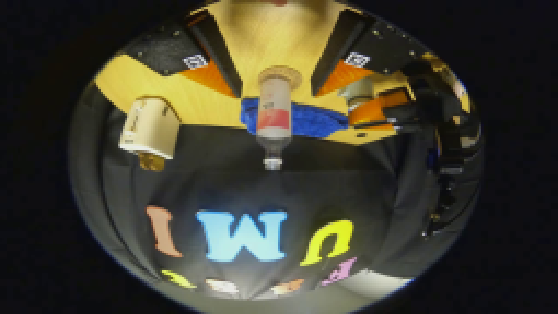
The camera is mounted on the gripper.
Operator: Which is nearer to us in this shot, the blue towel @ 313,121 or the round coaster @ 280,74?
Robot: the round coaster
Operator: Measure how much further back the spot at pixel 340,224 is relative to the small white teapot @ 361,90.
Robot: 39.4 centimetres
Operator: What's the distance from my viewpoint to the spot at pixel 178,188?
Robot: 39.2 centimetres
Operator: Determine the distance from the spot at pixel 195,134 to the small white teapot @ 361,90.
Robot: 51.6 centimetres
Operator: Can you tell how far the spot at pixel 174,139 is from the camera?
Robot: 37.0 centimetres
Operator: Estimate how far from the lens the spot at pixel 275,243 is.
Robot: 46.8 centimetres
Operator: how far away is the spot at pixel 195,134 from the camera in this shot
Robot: 44.6 centimetres
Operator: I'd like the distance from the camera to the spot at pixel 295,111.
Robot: 33.6 centimetres
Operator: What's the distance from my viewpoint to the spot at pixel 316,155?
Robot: 60.8 centimetres
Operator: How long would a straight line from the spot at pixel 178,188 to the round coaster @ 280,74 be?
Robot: 50.2 centimetres
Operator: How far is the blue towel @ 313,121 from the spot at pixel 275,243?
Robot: 54.6 centimetres
